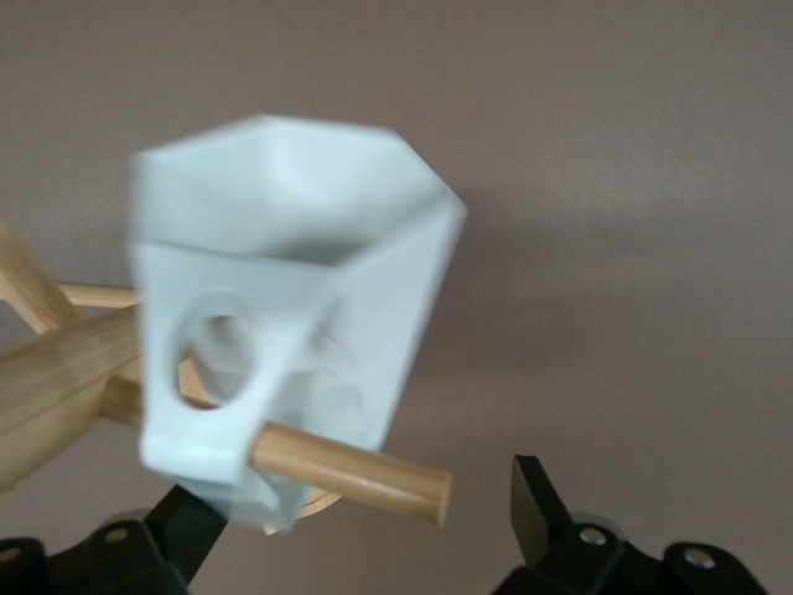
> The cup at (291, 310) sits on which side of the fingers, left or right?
Left.
